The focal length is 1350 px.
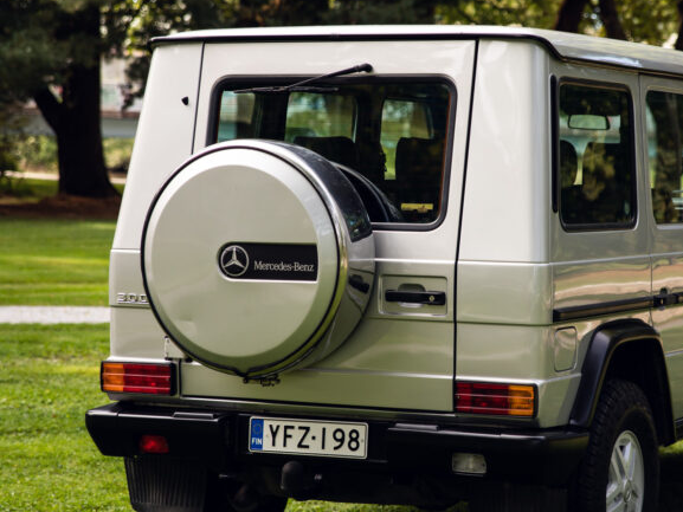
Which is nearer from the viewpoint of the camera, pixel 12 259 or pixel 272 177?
pixel 272 177

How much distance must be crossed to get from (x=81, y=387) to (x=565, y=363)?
5.62 metres

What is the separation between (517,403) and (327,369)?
719 millimetres

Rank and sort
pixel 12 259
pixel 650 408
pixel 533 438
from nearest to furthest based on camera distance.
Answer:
pixel 533 438, pixel 650 408, pixel 12 259

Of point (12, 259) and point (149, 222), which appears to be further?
point (12, 259)

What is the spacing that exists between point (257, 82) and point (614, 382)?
179 centimetres

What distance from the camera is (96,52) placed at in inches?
1206

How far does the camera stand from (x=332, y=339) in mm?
4757

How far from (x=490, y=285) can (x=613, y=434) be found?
0.84 m

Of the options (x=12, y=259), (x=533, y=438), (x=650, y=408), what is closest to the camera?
(x=533, y=438)

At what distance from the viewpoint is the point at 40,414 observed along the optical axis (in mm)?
8694

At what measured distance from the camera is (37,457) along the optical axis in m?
7.46

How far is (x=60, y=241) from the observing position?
83.1ft

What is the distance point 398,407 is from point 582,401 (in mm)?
668

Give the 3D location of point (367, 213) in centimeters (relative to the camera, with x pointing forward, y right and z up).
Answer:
(488, 9, 15)

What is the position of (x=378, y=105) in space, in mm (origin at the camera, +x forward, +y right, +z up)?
(5090, 139, 566)

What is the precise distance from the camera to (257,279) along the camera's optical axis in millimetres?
4642

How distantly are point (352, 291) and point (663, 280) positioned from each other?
1563 millimetres

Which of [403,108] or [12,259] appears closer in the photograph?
[403,108]

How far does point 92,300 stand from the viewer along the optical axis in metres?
15.5

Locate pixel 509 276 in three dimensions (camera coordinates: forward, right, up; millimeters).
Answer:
(4610, 577, -69)

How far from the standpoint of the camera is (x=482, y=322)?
15.3 ft

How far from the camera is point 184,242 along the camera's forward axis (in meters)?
4.74
